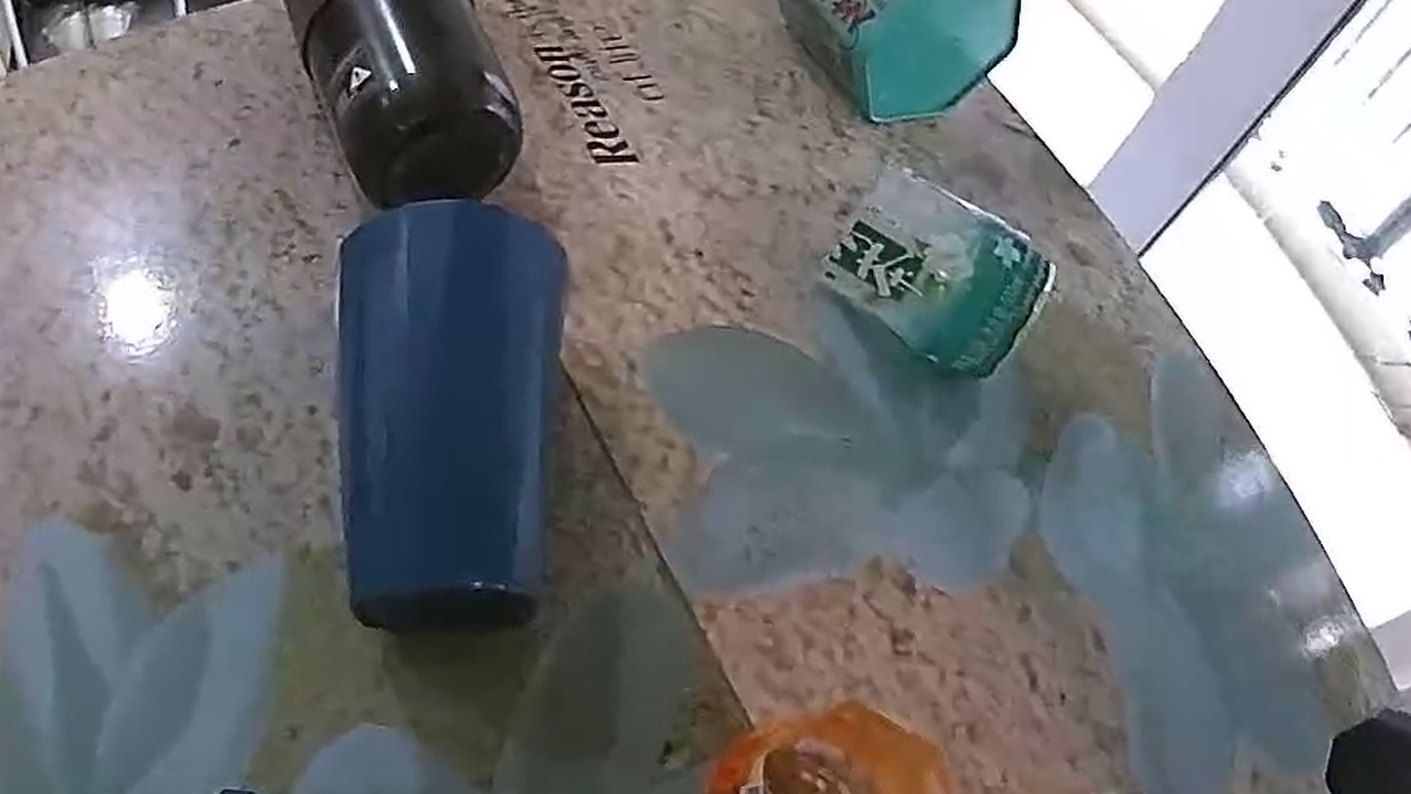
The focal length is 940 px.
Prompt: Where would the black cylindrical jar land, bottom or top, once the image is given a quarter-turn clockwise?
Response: Top.

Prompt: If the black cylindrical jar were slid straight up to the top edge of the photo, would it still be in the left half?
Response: Yes.

